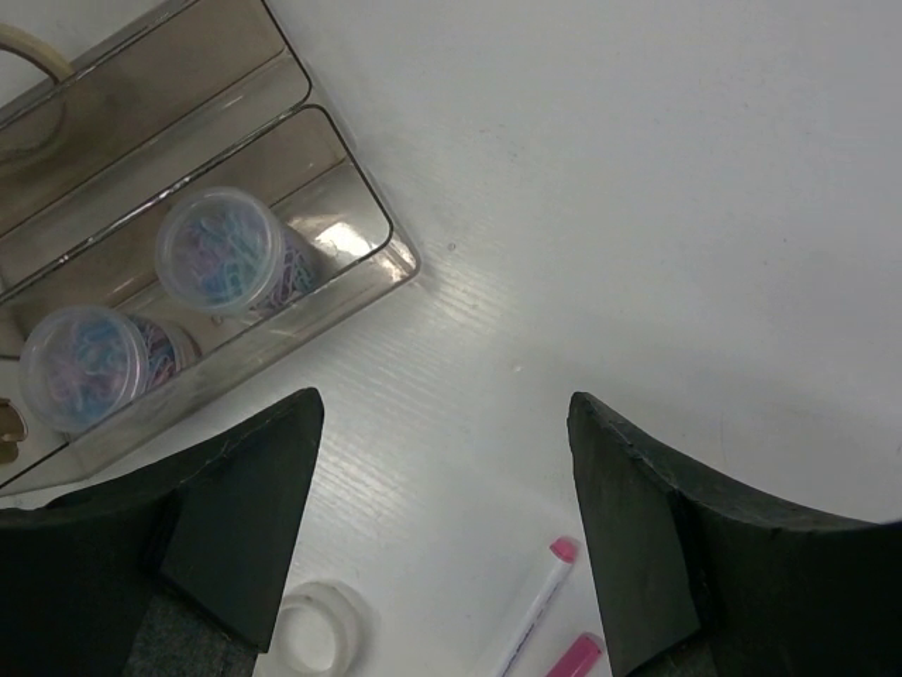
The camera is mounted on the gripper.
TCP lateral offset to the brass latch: left 23 cm
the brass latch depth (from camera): 28 cm
